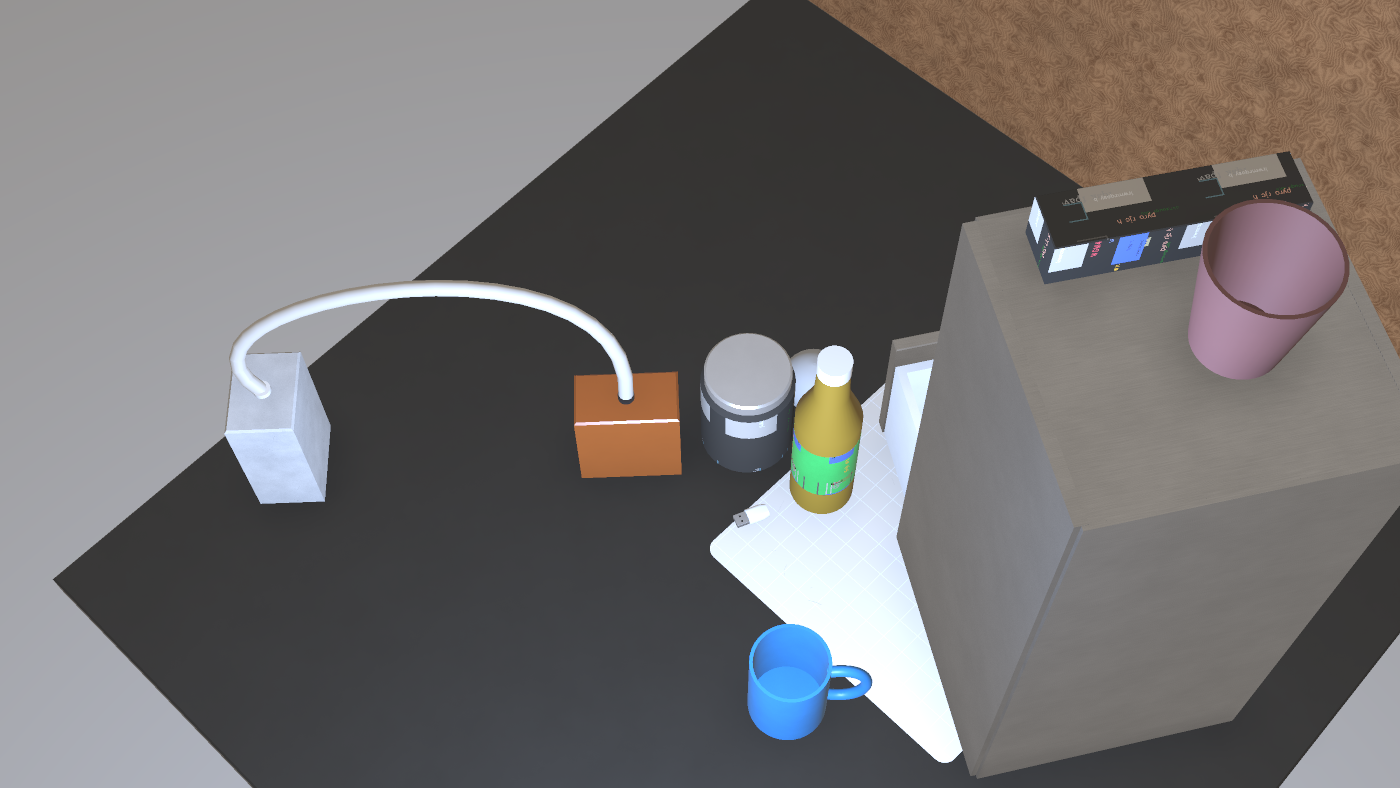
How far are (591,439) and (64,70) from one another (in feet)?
6.042

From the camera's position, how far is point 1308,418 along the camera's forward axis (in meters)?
1.106

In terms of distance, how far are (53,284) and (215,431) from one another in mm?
401

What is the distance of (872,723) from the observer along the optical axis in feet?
5.030

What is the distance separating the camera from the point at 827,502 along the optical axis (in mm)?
1612

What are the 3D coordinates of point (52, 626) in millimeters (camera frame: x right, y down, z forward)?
(-930, 334, 2503)

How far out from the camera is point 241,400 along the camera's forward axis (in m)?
1.536

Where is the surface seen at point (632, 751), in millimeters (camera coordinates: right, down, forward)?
(-59, 312, 1523)

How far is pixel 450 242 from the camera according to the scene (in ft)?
9.273

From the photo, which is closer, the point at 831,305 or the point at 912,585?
the point at 912,585

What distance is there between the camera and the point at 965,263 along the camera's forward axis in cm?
119.5

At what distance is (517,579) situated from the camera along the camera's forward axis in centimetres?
160.4

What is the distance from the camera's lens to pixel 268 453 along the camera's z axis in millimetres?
1556

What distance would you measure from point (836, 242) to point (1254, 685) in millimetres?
612

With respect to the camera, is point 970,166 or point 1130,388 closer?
point 1130,388

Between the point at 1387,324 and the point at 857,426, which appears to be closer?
the point at 857,426

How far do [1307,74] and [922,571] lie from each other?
1.854 feet
